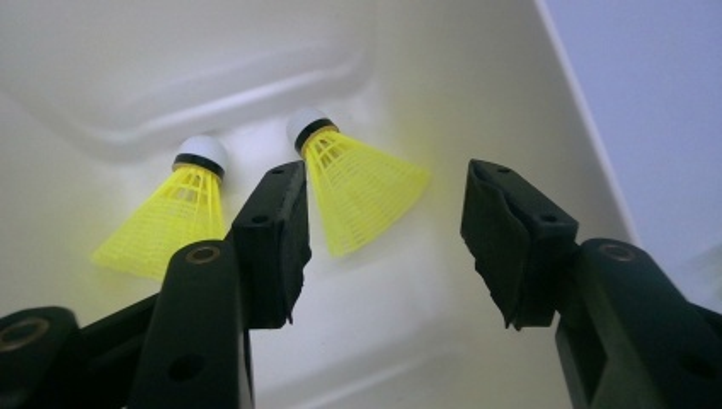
[request] Of the two, pixel (290, 41) and pixel (203, 251), which is closest to the camera?
[reply] Should be pixel (203, 251).
[request] How much farther from the camera is the cream bin @ (475, 77) than pixel (217, 205) in metres?
[reply] About 0.057 meters further away.
[request] How far does pixel (481, 65) lie from the point of view of this shot in metres?
[reply] About 0.247 meters.
